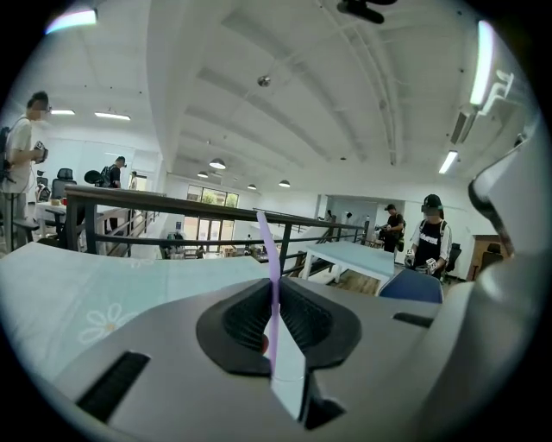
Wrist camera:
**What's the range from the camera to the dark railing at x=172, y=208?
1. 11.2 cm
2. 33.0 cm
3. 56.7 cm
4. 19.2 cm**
3

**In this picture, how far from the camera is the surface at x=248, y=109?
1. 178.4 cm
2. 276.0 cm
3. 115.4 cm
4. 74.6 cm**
2

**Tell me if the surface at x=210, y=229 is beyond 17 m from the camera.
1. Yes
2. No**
2

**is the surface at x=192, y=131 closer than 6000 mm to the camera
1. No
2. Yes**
2

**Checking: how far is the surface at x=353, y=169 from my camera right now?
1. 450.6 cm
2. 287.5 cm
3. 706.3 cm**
1

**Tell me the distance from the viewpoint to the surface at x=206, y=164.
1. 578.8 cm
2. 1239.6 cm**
1

